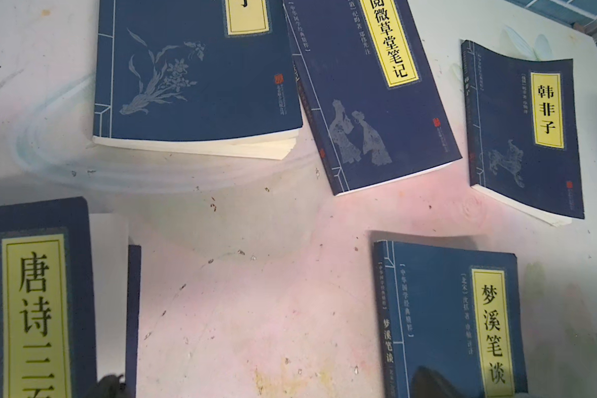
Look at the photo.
What lateral and vertical jog brings the TCP onto the line toward the yellow label seen at column 377, row 1? In cm, please. Roughly is fine.
=> right 10 centimeters and up 9 centimeters
how far till the fingertips are even with the dark blue book seen at column 522, row 132
In cm, please. Roughly is fine.
=> 30 centimeters
Moving forward 60 centimeters along where it's aimed, does the hand stay short of the yellow label seen at column 377, row 1? (Y/N)
=> N
Should the end effector go left or right so it's aligned with the dark blue book seen at column 522, row 132?
=> right
